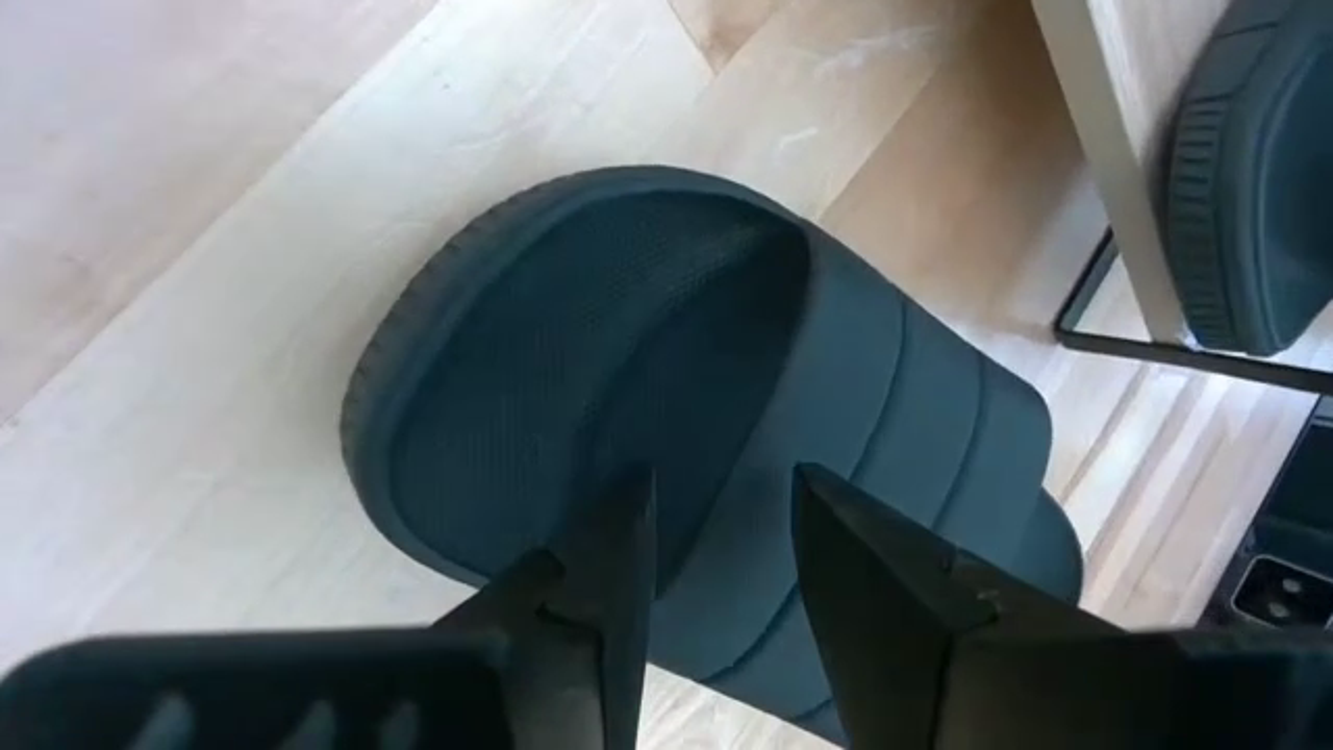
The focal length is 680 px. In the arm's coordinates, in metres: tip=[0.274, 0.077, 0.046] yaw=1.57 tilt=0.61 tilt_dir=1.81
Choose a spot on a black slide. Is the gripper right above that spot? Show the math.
Black slide: pixel (613, 294)
Going straight down, the gripper lands at: (723, 493)
Gap right in the image ≈ -0.008 m
Gap up in the image ≈ 0.031 m
Image right, in the arm's axes = (cos(yaw), sin(yaw)) = (cos(1.57), sin(1.57)) = (0.001, 1.000)
Image up, in the arm's axes = (-sin(yaw), cos(yaw)) = (-1.000, 0.001)
Move = gap right × image right + gap up × image up = -0.008 × (0.001, 1.000) + 0.031 × (-1.000, 0.001) = (-0.031, -0.008) m
New position = tip + move = (0.274, 0.077) + (-0.031, -0.008) = (0.243, 0.069) m
Distance to move = √((-0.031)² + (-0.008)²) = 0.032 m
Lined up (within 0.02 m)? 0.032 ≥ 0.02, so no
